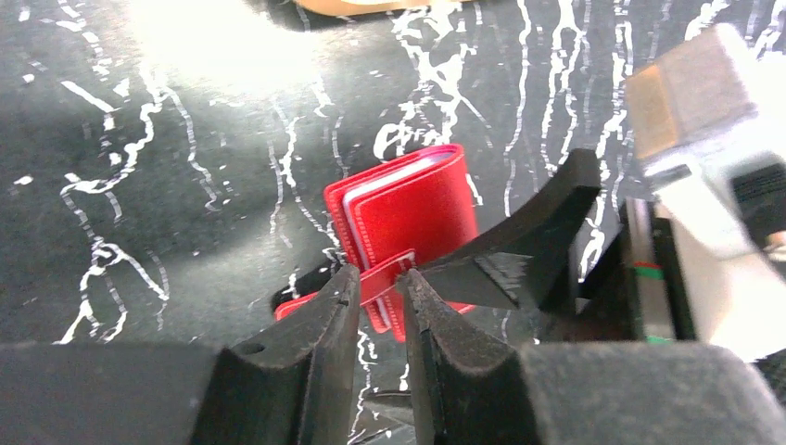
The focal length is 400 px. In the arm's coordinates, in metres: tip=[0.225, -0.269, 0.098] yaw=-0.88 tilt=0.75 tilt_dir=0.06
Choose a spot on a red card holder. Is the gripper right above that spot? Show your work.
Red card holder: at (413, 215)
Going straight down, the gripper lands at: (309, 220)
Offset right in the image ≈ 0.051 m
Offset up in the image ≈ 0.002 m
Image right, in the arm's axes = (cos(yaw), sin(yaw)) = (cos(-0.88), sin(-0.88)) = (0.637, -0.771)
Image up, in the arm's axes = (-sin(yaw), cos(yaw)) = (0.771, 0.637)
Move = offset right · image right + offset up · image up = 0.051 · (0.637, -0.771) + 0.002 · (0.771, 0.637) = (0.034, -0.038) m
Target = tip + move = (0.225, -0.269) + (0.034, -0.038) = (0.259, -0.307) m
Distance to move = √(0.034² + (-0.038)²) = 0.051 m
Lined up (within 0.02 m)? 0.051 ≥ 0.02, so no
